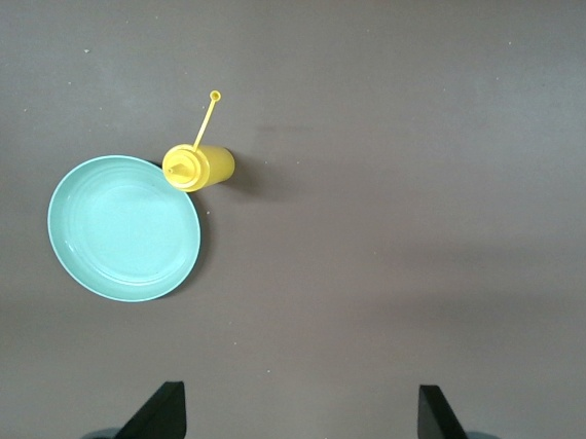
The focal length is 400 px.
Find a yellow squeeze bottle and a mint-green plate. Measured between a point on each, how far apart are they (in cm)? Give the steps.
Yellow squeeze bottle: at (195, 167), depth ≈ 39.2 cm
Mint-green plate: at (124, 230), depth ≈ 54.6 cm
Offset across the image ≈ 16.1 cm
Depth offset = 54.6 − 39.2 = 15.4 cm
Distance = √(offset across the image² + depth offset²) = √(16.1² + 15.4²) = 22.3 cm
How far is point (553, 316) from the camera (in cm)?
60.8
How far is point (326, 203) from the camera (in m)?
0.55
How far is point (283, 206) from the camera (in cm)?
55.1
